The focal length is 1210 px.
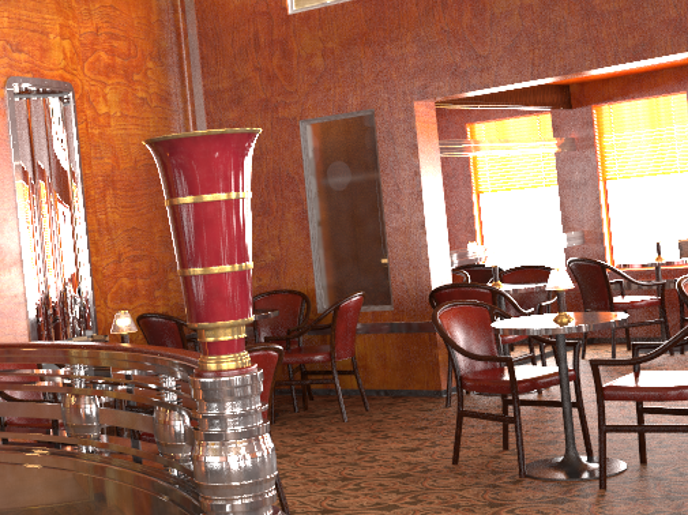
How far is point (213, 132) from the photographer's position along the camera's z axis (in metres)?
3.70

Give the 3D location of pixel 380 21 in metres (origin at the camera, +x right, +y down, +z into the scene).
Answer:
(0.26, -1.66, 8.51)

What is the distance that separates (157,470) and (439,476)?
1.76 m

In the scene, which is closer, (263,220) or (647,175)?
(263,220)

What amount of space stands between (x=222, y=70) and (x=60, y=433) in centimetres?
447

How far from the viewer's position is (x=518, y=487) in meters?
5.68

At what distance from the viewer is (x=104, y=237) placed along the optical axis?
26.7 ft

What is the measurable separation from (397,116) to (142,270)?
83.2 inches

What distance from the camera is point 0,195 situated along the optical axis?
7011 mm

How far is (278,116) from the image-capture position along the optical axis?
29.7 feet

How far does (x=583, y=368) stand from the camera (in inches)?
366

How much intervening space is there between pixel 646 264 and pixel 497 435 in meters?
3.21

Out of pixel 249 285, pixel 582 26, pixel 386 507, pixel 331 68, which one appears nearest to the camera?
pixel 249 285

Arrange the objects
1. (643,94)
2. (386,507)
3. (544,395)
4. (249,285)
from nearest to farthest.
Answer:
(249,285)
(386,507)
(544,395)
(643,94)

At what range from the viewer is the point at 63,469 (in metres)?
5.31

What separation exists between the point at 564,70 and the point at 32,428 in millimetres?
4005

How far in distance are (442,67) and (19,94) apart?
2.83 metres

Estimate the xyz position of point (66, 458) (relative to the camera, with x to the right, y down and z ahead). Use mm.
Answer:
(-1231, 893, 5290)

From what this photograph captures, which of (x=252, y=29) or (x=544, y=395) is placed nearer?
(x=544, y=395)

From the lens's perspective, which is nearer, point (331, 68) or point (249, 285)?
point (249, 285)

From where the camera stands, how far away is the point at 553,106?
34.1ft

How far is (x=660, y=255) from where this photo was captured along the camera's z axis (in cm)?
988

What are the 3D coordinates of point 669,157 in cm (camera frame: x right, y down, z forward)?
(267, -83, 1027)
